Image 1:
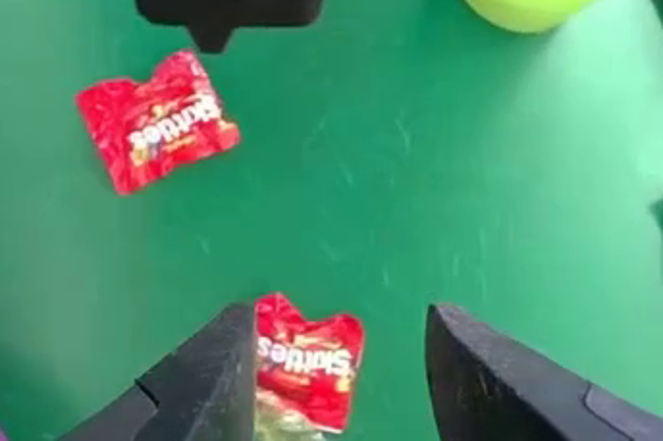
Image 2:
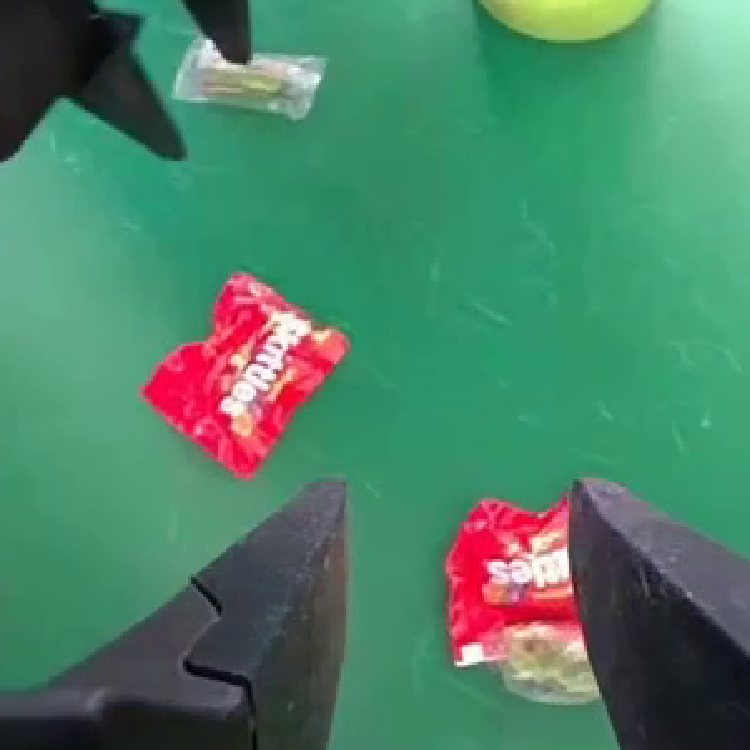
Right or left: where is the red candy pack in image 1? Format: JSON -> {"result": "left"}
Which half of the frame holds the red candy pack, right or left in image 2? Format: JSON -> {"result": "left"}
